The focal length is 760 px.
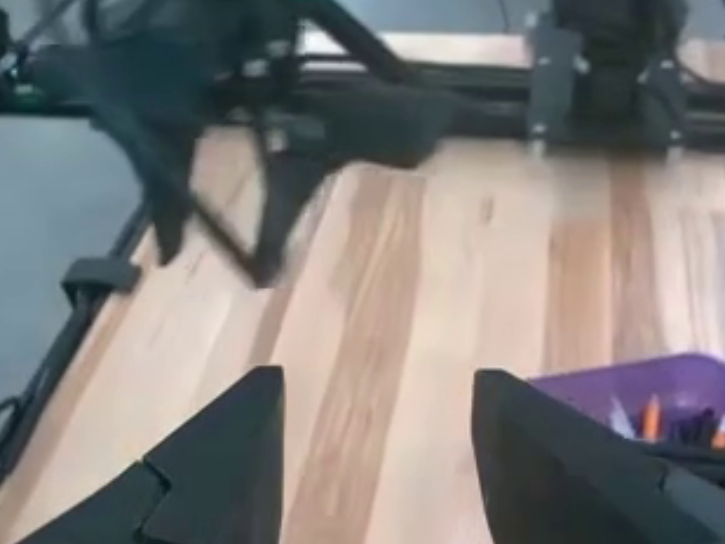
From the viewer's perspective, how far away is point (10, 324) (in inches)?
67.73

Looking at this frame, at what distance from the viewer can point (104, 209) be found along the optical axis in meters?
1.993

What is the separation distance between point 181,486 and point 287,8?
281mm

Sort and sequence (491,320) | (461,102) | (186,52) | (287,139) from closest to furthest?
(186,52) < (287,139) < (491,320) < (461,102)

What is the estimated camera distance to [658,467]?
76 millimetres

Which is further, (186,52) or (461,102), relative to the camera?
(461,102)

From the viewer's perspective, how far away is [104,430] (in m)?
0.488

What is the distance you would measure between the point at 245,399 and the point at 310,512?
36.9cm

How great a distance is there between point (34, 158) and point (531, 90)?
1896mm

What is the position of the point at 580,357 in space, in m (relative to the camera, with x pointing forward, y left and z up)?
(0.506, -0.140, -0.055)

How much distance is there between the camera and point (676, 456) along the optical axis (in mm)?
428

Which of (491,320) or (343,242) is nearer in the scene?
(491,320)

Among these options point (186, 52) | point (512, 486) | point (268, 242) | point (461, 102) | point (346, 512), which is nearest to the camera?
point (512, 486)

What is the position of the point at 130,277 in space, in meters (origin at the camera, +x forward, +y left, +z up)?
(0.578, 0.180, -0.004)

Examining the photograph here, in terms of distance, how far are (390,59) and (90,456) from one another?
0.395 m

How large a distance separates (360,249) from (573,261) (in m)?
0.157

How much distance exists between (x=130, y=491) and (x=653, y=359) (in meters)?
0.462

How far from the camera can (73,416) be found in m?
0.497

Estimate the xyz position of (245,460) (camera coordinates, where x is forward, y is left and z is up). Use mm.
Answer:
(75, 12, -19)

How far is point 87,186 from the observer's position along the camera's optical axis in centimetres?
207.8

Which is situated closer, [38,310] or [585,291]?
[585,291]

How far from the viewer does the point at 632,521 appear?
0.066 metres

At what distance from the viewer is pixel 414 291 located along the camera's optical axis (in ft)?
1.824
